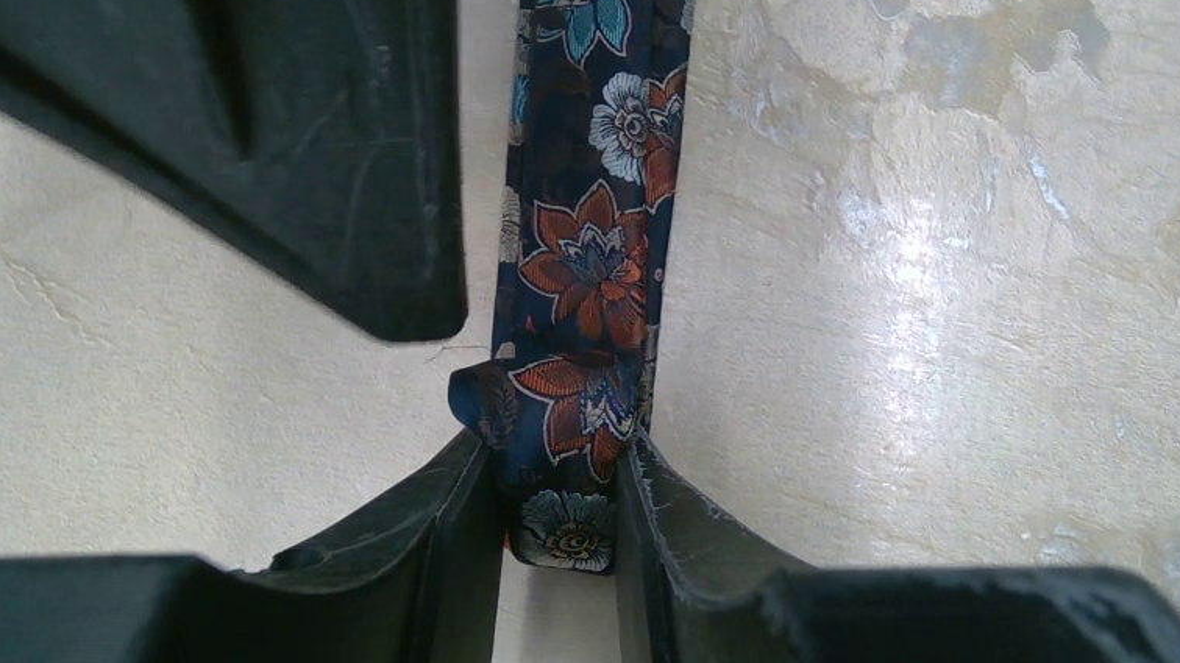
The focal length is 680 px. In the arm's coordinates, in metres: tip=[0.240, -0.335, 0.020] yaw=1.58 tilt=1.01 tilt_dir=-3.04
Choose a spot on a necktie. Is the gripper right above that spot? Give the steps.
Necktie: pixel (550, 400)
Going straight down, the gripper lands at: (560, 427)
Error right in the image ≈ 0.004 m
Error up in the image ≈ 0.005 m
Image right, in the arm's axes = (cos(yaw), sin(yaw)) = (cos(1.58), sin(1.58)) = (-0.009, 1.000)
Image up, in the arm's axes = (-sin(yaw), cos(yaw)) = (-1.000, -0.009)
Move = error right · image right + error up · image up = 0.004 · (-0.009, 1.000) + 0.005 · (-1.000, -0.009) = (-0.005, 0.004) m
New position = tip + move = (0.240, -0.335) + (-0.005, 0.004) = (0.235, -0.331) m
Length of the move = √((-0.005)² + 0.004²) = 0.006 m
Lined up (within 0.02 m)? 0.006 < 0.02, so yes
